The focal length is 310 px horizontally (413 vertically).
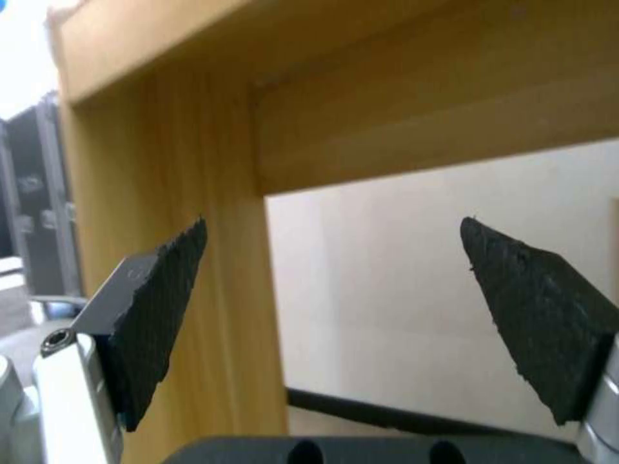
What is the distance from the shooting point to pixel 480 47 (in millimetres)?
449

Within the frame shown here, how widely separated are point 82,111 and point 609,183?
0.904 metres

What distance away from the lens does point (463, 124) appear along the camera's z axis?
47.7cm

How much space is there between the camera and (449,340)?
79.6cm

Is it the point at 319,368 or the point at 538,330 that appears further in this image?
the point at 319,368

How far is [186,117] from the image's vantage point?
53.2 centimetres

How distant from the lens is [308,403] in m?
1.030

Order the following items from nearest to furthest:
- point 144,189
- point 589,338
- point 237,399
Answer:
point 589,338 < point 144,189 < point 237,399

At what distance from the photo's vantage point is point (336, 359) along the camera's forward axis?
97.3 cm

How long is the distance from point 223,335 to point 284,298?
0.432 meters

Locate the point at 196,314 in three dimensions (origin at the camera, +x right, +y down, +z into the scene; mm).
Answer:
(-201, 111, 551)

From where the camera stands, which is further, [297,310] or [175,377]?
[297,310]

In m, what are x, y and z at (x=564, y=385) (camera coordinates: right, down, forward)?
(0.064, 0.029, 0.078)

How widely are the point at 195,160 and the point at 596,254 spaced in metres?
0.804

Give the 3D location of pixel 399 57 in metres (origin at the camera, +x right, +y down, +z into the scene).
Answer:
(0.144, -0.212, 0.503)

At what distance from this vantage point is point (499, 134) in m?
0.457

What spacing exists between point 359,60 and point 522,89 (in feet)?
0.811

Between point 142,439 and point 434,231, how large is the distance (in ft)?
2.250

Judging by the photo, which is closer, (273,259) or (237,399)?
(237,399)

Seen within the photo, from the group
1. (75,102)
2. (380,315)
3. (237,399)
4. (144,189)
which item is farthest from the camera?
(380,315)

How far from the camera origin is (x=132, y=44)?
1.003ft

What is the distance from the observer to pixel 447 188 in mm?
750

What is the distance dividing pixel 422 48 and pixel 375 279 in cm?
50.0
